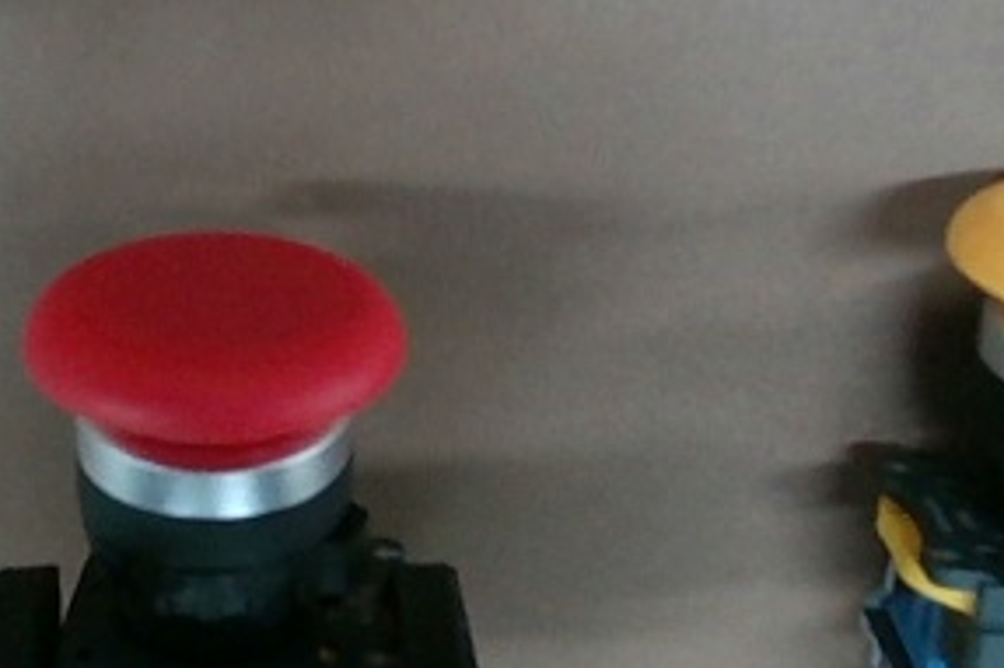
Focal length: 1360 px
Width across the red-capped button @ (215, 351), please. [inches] Around 1.5 inches, I'd say.
